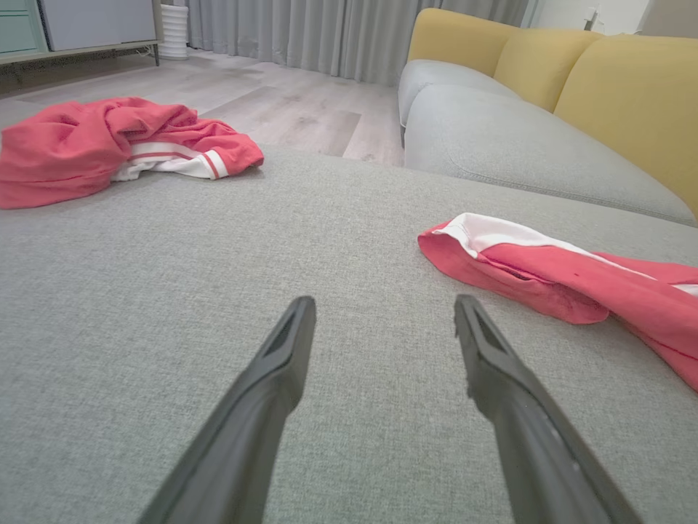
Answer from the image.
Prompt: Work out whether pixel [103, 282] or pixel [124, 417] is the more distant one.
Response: pixel [103, 282]

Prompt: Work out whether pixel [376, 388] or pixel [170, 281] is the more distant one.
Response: pixel [170, 281]

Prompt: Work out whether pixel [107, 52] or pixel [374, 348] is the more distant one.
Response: pixel [107, 52]

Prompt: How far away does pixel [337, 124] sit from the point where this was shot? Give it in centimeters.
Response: 205.4 centimeters

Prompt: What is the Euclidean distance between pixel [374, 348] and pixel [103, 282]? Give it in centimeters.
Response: 17.2 centimeters

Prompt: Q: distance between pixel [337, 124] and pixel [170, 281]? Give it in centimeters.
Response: 198.6 centimeters

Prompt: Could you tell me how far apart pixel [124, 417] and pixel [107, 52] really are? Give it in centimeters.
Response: 331.5 centimeters

